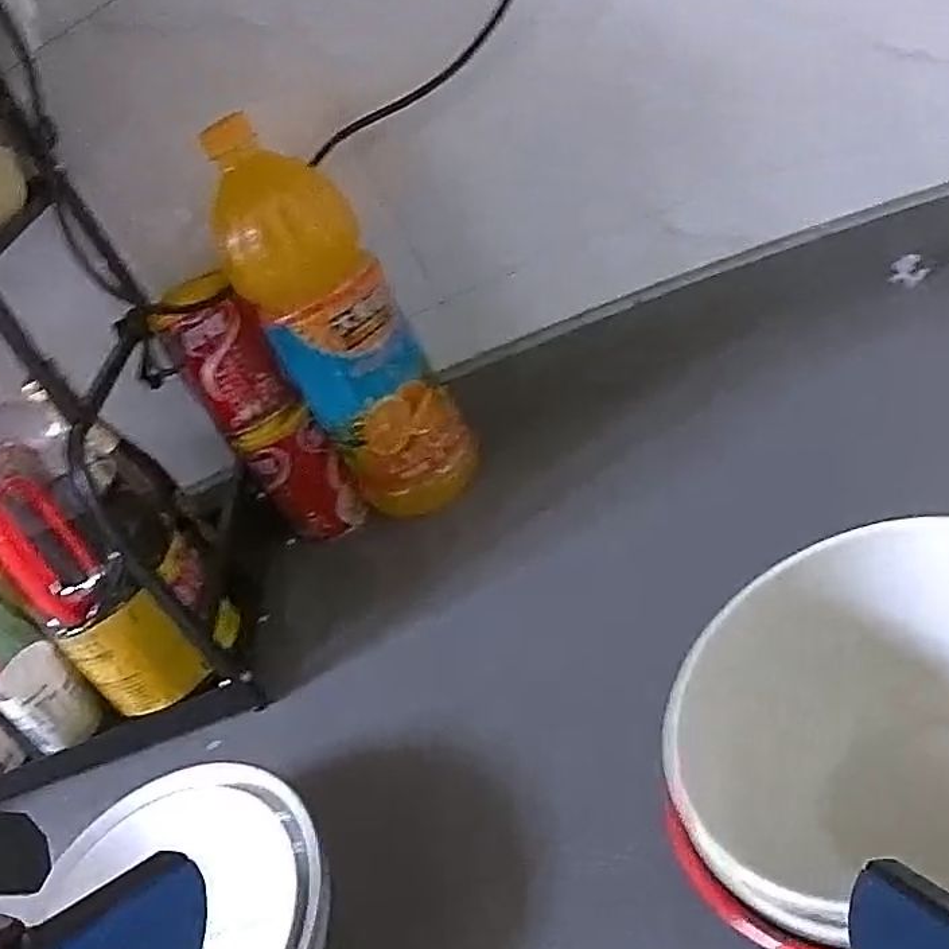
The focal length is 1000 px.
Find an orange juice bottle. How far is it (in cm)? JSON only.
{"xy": [282, 222], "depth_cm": 53.6}
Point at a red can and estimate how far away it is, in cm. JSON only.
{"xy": [304, 477], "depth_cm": 66.6}
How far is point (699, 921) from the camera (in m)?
0.39
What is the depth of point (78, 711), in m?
0.63
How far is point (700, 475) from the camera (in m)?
0.59
